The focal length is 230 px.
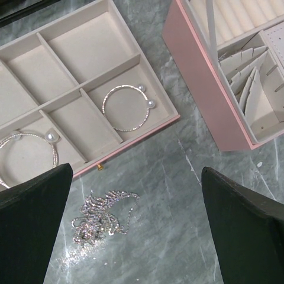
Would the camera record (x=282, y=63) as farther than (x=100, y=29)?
No

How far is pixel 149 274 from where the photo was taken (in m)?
0.284

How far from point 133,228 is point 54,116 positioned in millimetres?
168

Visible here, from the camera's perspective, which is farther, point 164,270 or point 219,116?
point 164,270

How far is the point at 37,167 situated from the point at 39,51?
141mm

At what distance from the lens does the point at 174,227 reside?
290 mm

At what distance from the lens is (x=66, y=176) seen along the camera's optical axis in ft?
0.464

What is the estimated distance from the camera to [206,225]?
0.293m

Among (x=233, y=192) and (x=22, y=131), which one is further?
(x=22, y=131)

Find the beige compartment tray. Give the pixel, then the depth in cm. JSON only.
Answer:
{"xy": [86, 44], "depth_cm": 28.8}

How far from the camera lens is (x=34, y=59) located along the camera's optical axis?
282mm

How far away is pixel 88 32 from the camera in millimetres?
289

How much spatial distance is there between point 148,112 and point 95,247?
0.583ft

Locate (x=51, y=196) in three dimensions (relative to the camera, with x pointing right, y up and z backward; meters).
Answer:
(-0.047, -0.028, -0.120)

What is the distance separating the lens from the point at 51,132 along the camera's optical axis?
0.269 meters

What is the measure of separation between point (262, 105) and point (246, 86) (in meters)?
0.047

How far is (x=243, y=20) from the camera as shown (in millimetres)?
240

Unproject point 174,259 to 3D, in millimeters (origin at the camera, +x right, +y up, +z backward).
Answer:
(41, -148, -288)
